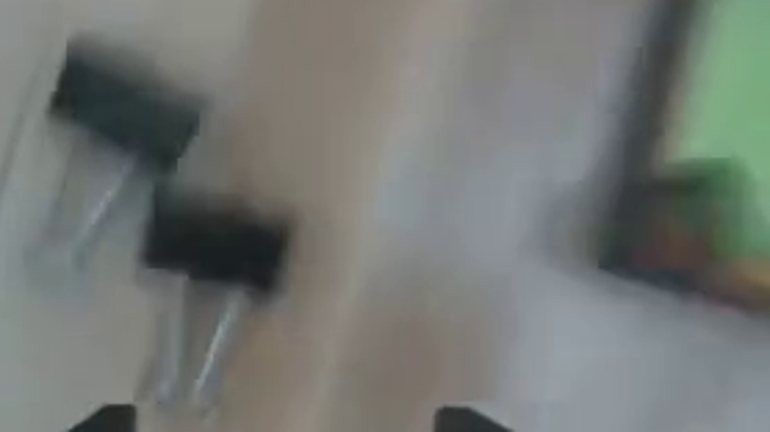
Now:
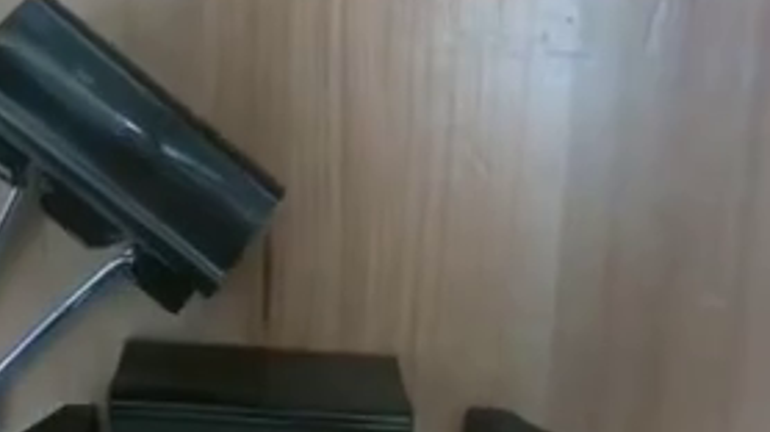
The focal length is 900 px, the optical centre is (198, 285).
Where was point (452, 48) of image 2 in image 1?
[342, 154]
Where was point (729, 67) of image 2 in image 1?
[457, 199]
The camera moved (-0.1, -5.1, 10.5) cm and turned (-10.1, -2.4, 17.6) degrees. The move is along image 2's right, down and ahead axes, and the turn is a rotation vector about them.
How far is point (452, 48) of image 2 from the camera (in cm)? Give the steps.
In image 1: (342, 154)
Lens distortion: small
Corrected for the turn = (342, 154) rotated by (10.1, 2.4, -17.6) degrees = (314, -59)
Shift in x = 314 - 452 = -138 px
Pixels from centre = 314 - 198 = 116 px
Depth = (focal length · move right - pixels from centre · move ahead) / shift = (900 · (-0.1) - 116 · 10.5) / (-138) = (-90 - 1218) / (-138) = -1308 / (-138) = 9.5 cm
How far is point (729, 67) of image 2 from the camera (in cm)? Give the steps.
In image 1: (457, 199)
Lens distortion: small
Corrected for the turn = (457, 199) rotated by (10.1, 2.4, -17.6) degrees = (444, -51)
Shift in x = 444 - 729 = -285 px
Pixels from centre = 444 - 198 = 246 px
Depth = (focal length · move right - pixels from centre · move ahead) / shift = (900 · (-0.1) - 246 · 10.5) / (-285) = (-90 - 2583) / (-285) = -2673 / (-285) = 9.4 cm
